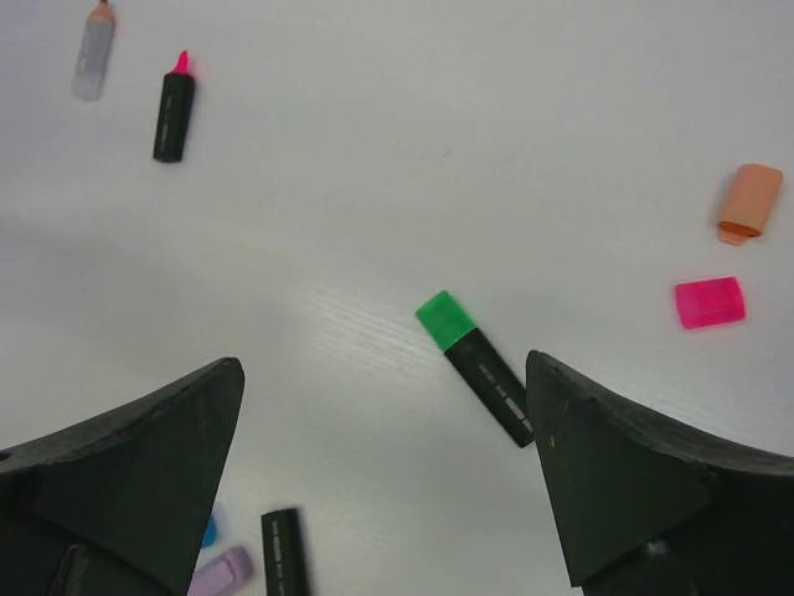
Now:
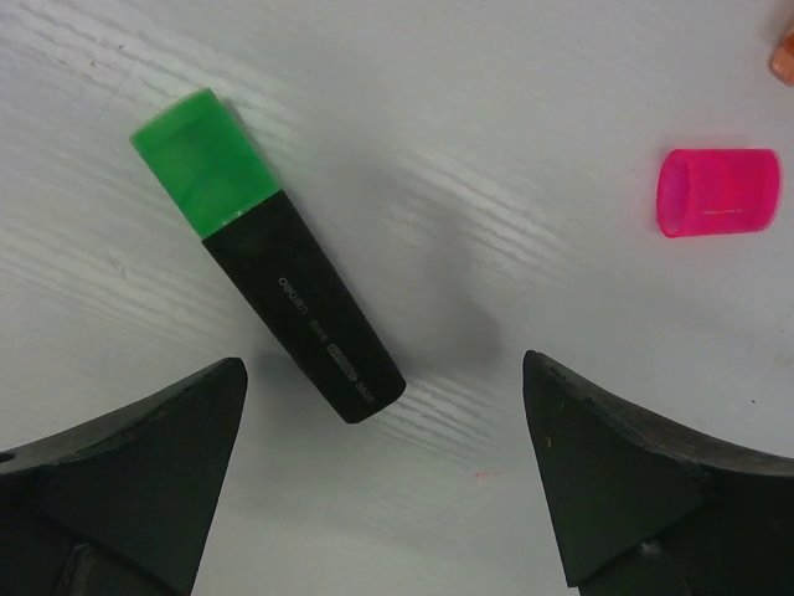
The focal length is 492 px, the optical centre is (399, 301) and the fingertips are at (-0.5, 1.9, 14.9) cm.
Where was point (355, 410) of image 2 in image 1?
[524, 437]
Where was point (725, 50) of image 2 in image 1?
[690, 236]
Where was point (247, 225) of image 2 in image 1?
[462, 343]
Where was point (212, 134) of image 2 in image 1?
[447, 306]
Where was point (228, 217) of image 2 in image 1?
[454, 341]
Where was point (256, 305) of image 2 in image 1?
[469, 379]
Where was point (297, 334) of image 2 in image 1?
[487, 394]
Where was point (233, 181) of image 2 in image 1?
[455, 325]
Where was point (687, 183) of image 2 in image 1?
[689, 298]
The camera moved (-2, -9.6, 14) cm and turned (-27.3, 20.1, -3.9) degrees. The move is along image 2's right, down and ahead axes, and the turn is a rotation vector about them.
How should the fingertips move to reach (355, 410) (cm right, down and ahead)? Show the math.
In image 1: (524, 437)
Lens distortion: small
With the camera's turn undone = (524, 437) rotated by (27.3, -20.1, 3.9) degrees = (344, 197)
Parallax in y = 197 - 410 = -213 px
Pixels from centre = 197 - 301 = -104 px
Depth = (focal length * move down - pixels from centre * move ahead) / parallax = (492 * (-9.6) - (-104) * 14) / (-213) = (-4723.2 - (-1456)) / (-213) = -3267.2 / (-213) = 15.3 cm
Right of the camera = (x - centre x) * depth / focal length = (355 - 399) * 15.3 / 492 = -1.4 cm
Down from the camera = (y - centre y) * depth / focal length = (410 - 301) * 15.3 / 492 = 3.4 cm
From the fingertips = (right, down, depth) - fingertips = (-1.4, 3.4, 15.3) - (-0.5, 1.9, 14.9) = (-0.9, 1.5, 0.4) cm
Between the fingers? maybe
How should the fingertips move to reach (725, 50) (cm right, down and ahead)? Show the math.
In image 1: (690, 236)
Lens distortion: small
With the camera's turn undone = (690, 236) rotated by (27.3, -20.1, 3.9) degrees = (530, 5)
Parallax in x = 530 - 725 = -195 px
Pixels from centre = 530 - 399 = 131 px
Depth = (focal length * move right - pixels from centre * move ahead) / parallax = (492 * (-2) - 131 * 14) / (-195) = (-984 - 1834) / (-195) = -2818 / (-195) = 14.5 cm
Right of the camera: about 9.8 cm
Down from the camera: about -7.6 cm
From the fingertips = (right, down, depth) - fingertips = (9.8, -7.6, 14.5) - (-0.5, 1.9, 14.9) = (10.3, -9.5, -0.4) cm
Between the fingers? no
